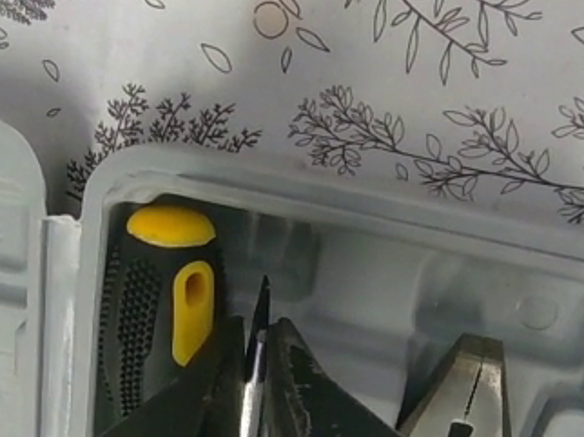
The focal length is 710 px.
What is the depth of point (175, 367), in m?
0.147
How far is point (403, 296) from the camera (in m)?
0.148
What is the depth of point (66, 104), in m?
0.163
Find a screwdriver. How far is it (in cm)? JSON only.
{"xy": [162, 309], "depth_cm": 14.2}
